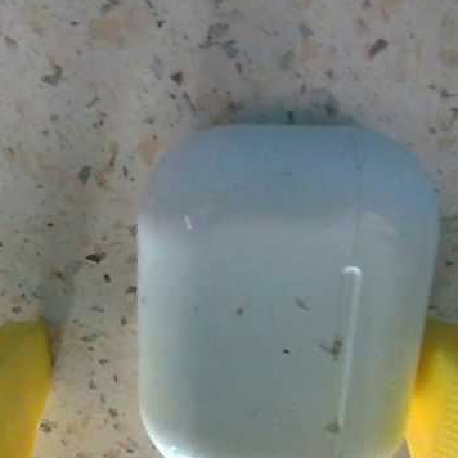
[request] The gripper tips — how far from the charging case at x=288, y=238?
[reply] 3.6 cm
